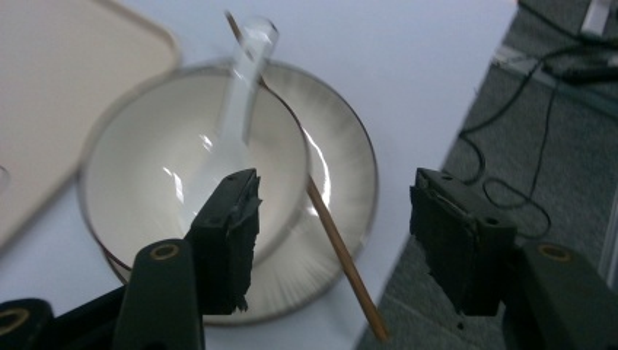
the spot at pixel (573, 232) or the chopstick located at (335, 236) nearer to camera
the chopstick located at (335, 236)

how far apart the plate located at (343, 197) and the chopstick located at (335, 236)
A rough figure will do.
about 41 mm

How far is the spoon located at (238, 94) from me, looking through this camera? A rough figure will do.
about 179 mm

